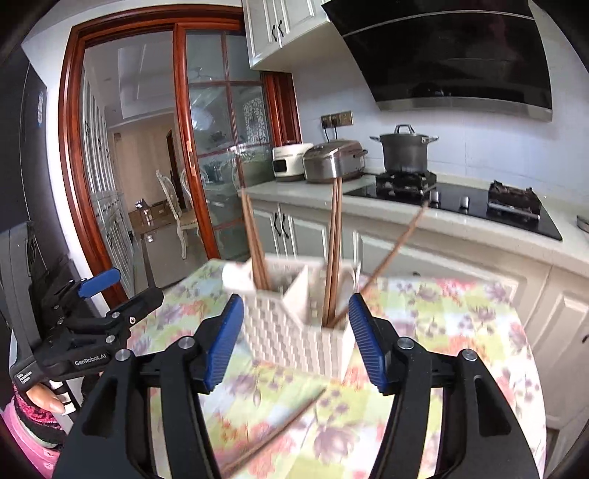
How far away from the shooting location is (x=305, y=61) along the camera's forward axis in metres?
1.166

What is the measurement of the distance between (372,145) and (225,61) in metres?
1.193

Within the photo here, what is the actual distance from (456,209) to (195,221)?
8.272 feet

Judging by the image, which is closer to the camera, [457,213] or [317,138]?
[457,213]

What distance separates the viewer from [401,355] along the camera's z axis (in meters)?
0.071

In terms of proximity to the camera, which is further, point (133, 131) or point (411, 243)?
point (133, 131)

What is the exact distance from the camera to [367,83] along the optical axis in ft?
2.860

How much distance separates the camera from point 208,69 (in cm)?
113.4

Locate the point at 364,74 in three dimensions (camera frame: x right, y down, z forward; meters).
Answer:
(0.328, -0.814, 0.833)

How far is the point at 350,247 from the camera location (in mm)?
842

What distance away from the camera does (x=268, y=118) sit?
1.538 metres

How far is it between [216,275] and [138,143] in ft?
18.711

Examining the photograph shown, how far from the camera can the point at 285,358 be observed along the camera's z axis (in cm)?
28.2

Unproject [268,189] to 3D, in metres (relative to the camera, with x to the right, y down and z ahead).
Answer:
(-0.155, -0.303, 1.238)

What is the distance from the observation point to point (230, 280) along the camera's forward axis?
0.860 feet

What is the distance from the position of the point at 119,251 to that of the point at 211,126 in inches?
61.66

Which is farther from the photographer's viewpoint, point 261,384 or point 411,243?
point 411,243

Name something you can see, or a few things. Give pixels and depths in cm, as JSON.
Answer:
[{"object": "loose chopstick", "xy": [280, 431], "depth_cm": 20.5}, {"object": "white woven utensil holder", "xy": [295, 332], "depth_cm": 24.5}]
